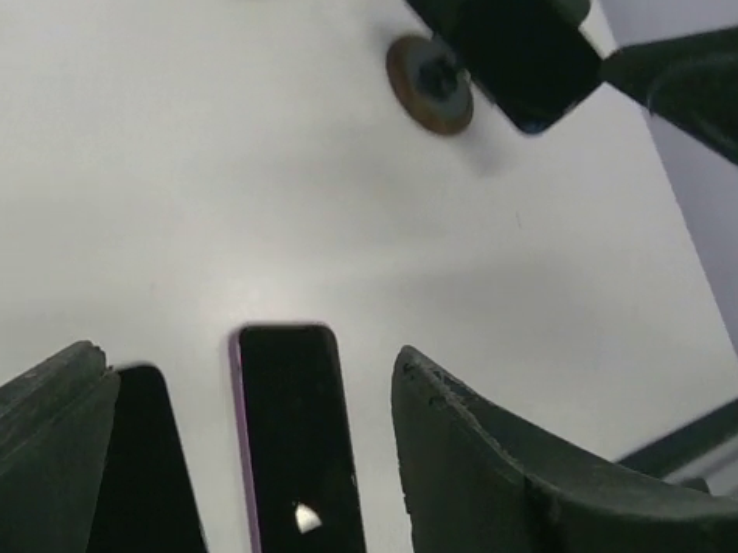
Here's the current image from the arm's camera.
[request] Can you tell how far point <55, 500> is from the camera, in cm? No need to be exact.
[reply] 10 cm
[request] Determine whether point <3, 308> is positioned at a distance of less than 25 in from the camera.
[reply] Yes
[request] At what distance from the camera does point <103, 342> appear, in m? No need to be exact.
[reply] 0.33 m
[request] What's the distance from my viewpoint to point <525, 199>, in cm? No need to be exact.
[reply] 61 cm
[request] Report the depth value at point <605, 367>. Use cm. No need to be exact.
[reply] 61 cm
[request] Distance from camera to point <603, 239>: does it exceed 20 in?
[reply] Yes
